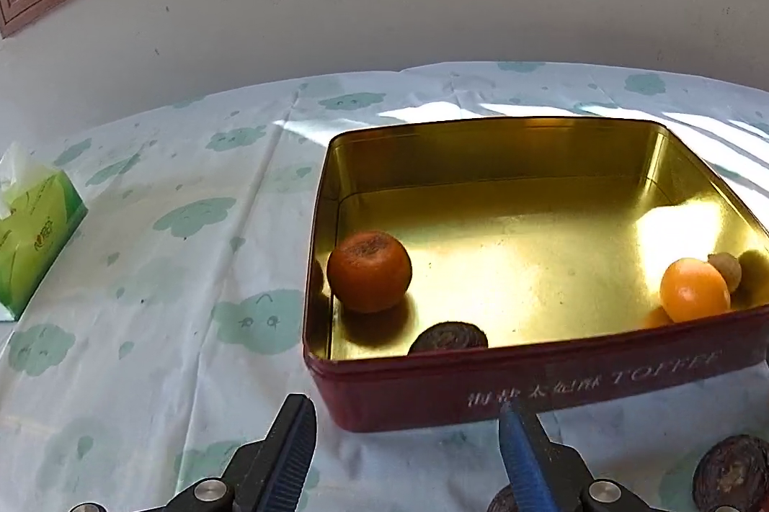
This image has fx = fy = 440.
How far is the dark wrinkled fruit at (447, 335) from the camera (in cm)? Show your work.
Physical size ≈ 2.9 cm
Opposite edges: (416, 339), (483, 332)
Size in pixels = √((483 − 416)² + (339 − 332)²) = 67 px
Depth = focal length × physical size / size in pixels = 440 × 2.9 / 67 = 19.0 cm
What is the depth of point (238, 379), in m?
0.205
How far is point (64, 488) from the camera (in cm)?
16.0
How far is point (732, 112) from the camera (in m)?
0.401
